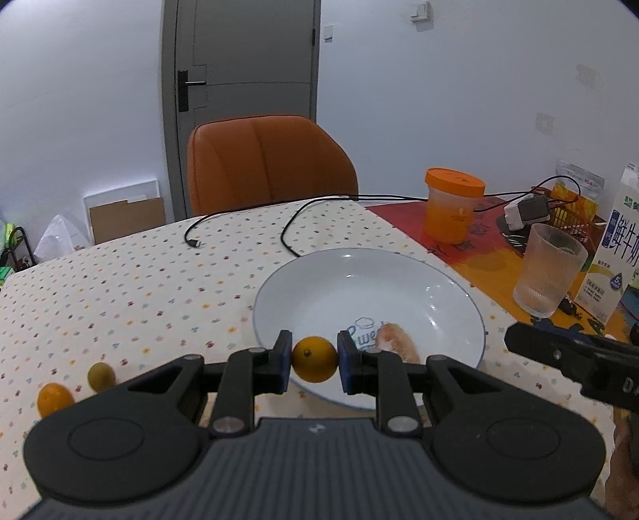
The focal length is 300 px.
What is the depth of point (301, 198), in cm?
75.1
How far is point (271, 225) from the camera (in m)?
0.474
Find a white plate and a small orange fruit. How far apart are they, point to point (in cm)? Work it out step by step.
White plate: at (324, 293), depth ~ 30.9 cm
Small orange fruit: at (314, 358), depth ~ 12.5 cm
Offset across the image ~ 1.6 cm
Depth offset = 30.9 - 12.5 = 18.4 cm
Distance = sqrt(offset across the image**2 + depth offset**2) = sqrt(1.6**2 + 18.4**2) = 18.5 cm
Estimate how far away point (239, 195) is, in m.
0.615
